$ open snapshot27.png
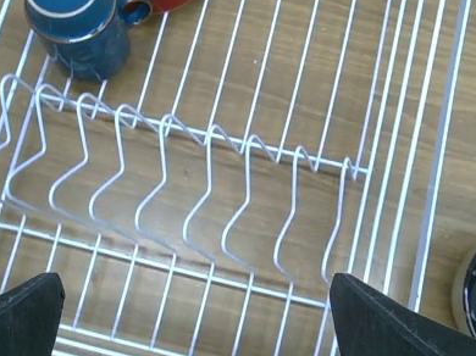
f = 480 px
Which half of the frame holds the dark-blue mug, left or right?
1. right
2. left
2.

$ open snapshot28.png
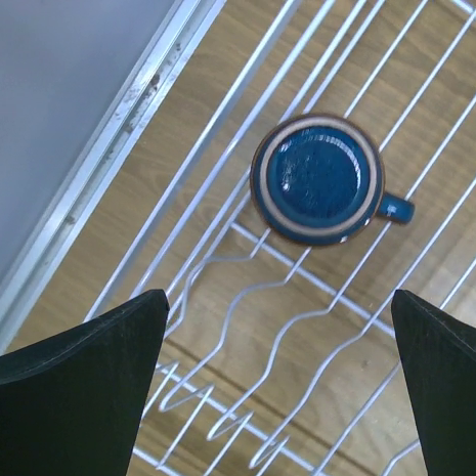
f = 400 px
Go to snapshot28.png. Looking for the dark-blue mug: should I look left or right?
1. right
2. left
1.

